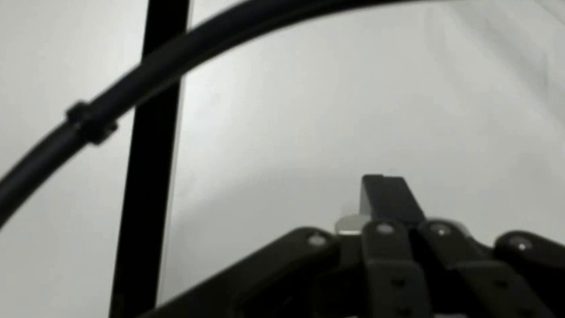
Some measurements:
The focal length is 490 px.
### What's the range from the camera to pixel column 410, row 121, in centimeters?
22.9 cm

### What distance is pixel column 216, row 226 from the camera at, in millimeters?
211 mm

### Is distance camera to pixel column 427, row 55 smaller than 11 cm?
no

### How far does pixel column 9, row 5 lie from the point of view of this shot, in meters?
0.213 m

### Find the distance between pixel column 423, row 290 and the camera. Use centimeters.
9.5 cm

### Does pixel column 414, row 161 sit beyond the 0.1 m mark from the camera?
yes

